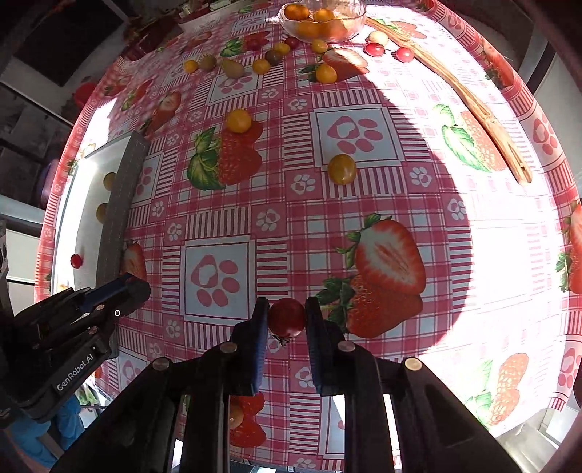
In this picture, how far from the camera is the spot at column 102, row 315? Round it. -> Its depth is about 4 in.
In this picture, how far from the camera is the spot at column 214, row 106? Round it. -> Its depth is about 9 in.
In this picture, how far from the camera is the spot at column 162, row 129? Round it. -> Its depth is about 9 in.
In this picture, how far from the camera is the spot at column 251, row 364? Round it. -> Its depth is about 3 in.
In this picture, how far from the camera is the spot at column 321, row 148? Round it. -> Its depth is about 7 in.
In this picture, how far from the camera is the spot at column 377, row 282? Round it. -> Its depth is about 6 in.
